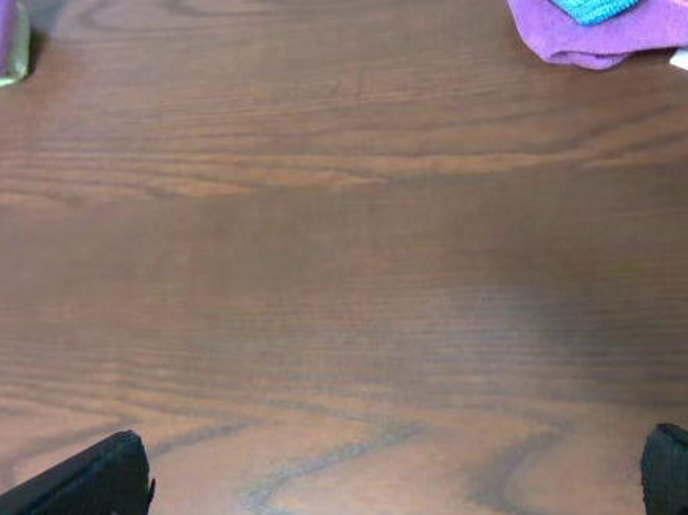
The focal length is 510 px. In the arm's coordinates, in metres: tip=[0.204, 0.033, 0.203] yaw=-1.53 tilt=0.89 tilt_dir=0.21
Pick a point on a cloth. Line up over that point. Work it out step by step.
Cloth: at (660, 24)
Going straight down, the gripper lands at: (465, 507)
Error right in the image ≈ 0.151 m
Error up in the image ≈ 0.292 m
Image right, in the arm's axes = (cos(yaw), sin(yaw)) = (cos(-1.53), sin(-1.53)) = (0.041, -0.999)
Image up, in the arm's axes = (-sin(yaw), cos(yaw)) = (0.999, 0.041)
Move = error right × image right + error up × image up = 0.151 × (0.041, -0.999) + 0.292 × (0.999, 0.041) = (0.298, -0.139) m
New position = tip + move = (0.204, 0.033) + (0.298, -0.139) = (0.502, -0.106) m
Length of the move = √(0.298² + (-0.139)²) = 0.329 m
Lined up already (within 0.02 m)? 0.329 ≥ 0.02, so no
